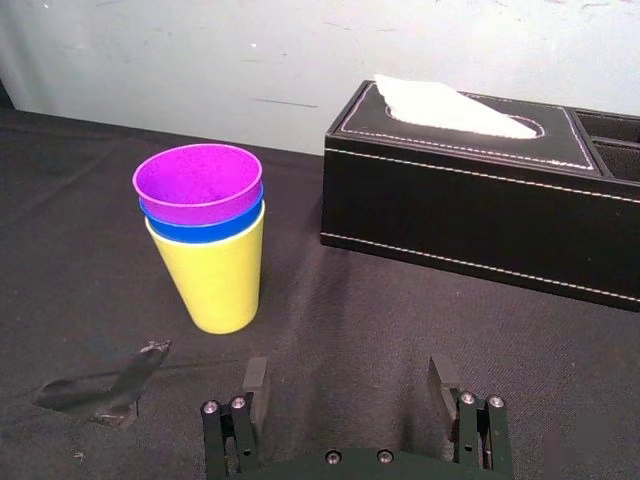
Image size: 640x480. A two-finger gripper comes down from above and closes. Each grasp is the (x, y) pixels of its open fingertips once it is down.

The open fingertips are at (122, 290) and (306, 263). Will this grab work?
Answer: No

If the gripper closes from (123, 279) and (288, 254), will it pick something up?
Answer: No

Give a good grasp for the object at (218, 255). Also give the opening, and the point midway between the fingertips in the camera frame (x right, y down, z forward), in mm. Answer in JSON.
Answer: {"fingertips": [[125, 232], [282, 207]], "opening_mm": 84, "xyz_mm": [-63, -15, 215]}

